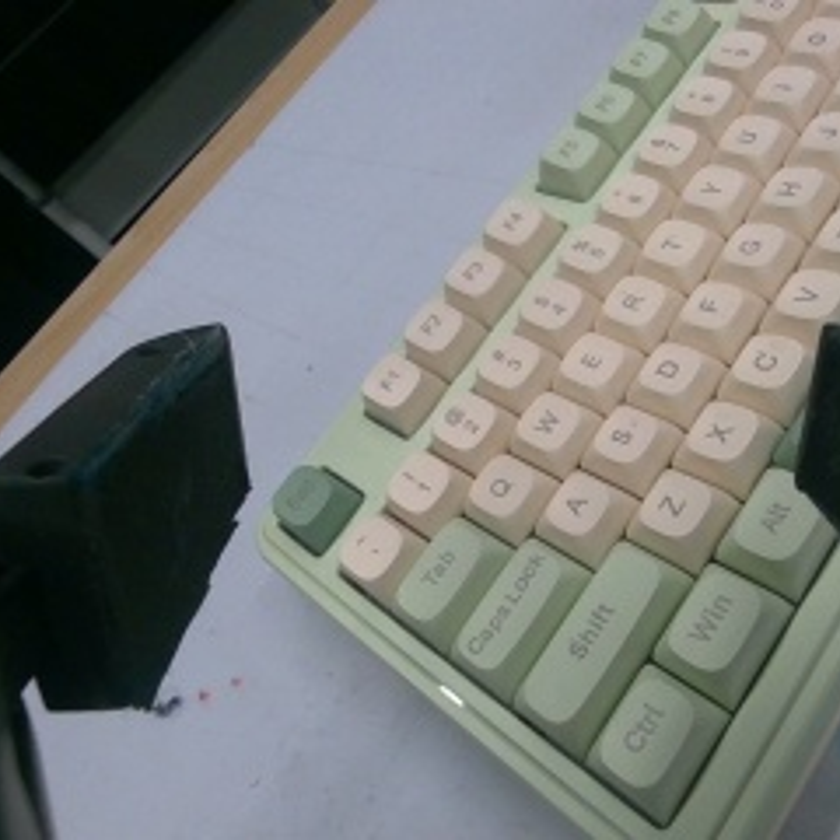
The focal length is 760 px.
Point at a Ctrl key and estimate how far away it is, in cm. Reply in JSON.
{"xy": [659, 736], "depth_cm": 13.4}
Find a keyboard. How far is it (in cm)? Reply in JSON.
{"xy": [824, 162], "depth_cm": 18.6}
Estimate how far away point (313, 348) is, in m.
0.291
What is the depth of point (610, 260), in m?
0.194
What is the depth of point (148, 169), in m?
1.565
